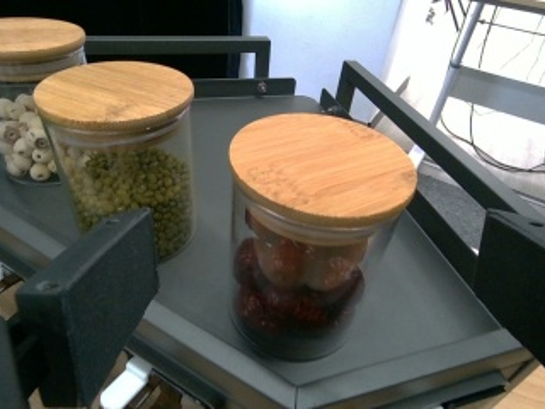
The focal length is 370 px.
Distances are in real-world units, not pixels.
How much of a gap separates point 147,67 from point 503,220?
17.3 cm

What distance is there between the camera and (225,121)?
0.33m

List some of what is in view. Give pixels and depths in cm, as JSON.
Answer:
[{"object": "red-fruit jar", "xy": [305, 256], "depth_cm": 12.6}]

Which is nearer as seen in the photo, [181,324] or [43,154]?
[181,324]

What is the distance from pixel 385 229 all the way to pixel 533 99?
69.22 inches

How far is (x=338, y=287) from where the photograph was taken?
138 millimetres

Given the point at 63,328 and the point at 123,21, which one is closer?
the point at 63,328

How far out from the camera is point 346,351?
17.1cm

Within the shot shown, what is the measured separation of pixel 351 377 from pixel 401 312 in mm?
62

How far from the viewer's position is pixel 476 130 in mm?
1909

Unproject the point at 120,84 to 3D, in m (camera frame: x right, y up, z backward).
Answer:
(-0.069, 0.055, -0.170)

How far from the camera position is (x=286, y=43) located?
67.00 inches

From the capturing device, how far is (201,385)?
0.16 m

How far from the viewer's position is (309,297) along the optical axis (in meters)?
0.14

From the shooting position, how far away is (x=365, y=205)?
11.2 centimetres

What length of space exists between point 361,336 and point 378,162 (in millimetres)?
91

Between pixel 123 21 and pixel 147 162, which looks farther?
pixel 123 21

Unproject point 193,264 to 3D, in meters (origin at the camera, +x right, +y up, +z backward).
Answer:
(-0.043, -0.033, -0.202)
